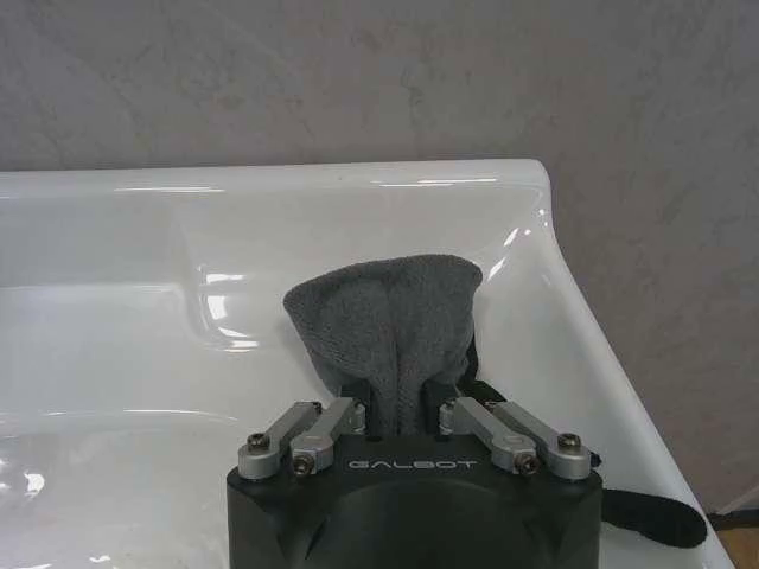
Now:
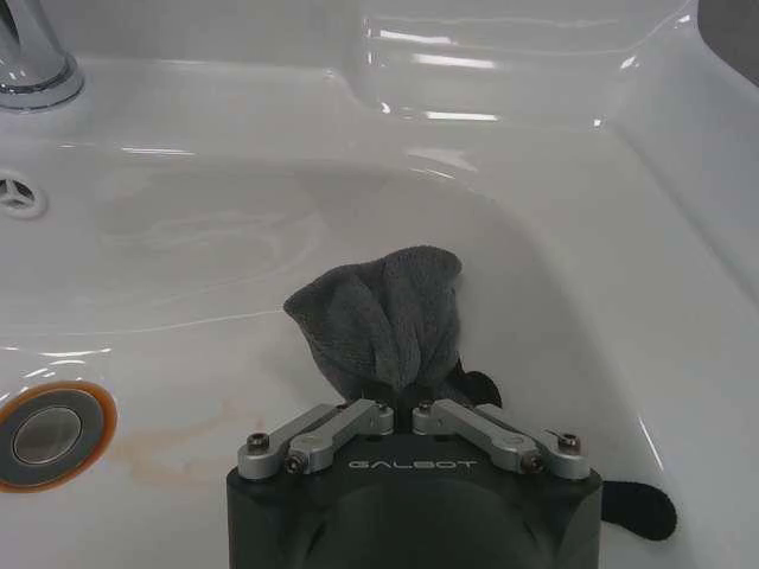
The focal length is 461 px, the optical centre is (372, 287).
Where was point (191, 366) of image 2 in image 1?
out of view
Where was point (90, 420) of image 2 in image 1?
out of view
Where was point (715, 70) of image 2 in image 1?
[559, 288]
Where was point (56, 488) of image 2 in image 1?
out of view
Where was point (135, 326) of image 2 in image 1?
out of view
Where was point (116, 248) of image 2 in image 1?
out of view
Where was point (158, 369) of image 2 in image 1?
out of view
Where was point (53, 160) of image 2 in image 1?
out of view
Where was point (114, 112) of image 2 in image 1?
out of view
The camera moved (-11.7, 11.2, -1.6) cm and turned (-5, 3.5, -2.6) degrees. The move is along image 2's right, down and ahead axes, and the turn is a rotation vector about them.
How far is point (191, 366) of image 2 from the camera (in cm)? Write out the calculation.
In image 1: out of view, so can't triangulate
Depth by eye ≈ 27.1 cm
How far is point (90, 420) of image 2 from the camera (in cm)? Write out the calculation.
In image 1: out of view, so can't triangulate
Depth by eye ≈ 26.6 cm
